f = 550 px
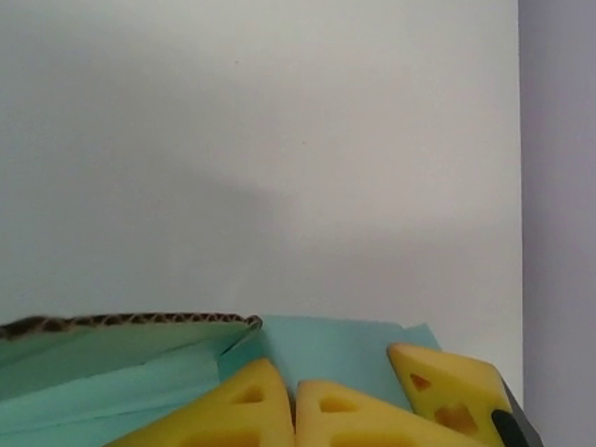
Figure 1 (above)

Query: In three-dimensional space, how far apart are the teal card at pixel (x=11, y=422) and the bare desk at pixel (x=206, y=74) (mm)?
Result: 174
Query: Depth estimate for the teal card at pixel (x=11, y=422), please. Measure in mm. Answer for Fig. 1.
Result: 196
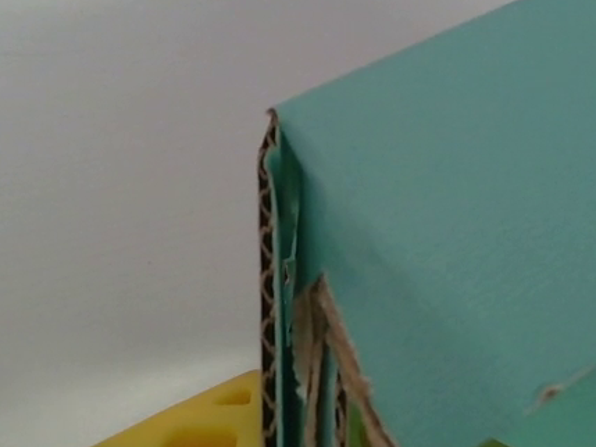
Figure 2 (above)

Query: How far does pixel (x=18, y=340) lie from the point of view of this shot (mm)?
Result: 185
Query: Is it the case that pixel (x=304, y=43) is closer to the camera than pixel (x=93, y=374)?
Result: no
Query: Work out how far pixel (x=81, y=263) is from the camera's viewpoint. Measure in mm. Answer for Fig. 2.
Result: 197
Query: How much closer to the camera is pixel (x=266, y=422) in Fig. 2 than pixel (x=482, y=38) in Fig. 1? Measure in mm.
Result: 515
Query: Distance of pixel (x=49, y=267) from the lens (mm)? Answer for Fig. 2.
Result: 194
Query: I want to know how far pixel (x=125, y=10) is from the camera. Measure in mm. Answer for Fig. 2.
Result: 232
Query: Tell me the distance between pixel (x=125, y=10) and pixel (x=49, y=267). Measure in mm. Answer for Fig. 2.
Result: 115
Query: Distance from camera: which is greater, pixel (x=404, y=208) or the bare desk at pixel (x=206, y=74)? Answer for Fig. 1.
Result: pixel (x=404, y=208)
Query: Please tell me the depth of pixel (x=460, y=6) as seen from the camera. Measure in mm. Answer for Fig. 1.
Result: 535
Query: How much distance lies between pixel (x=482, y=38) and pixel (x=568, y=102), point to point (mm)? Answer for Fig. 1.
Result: 156
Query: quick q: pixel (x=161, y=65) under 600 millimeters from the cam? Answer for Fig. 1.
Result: yes
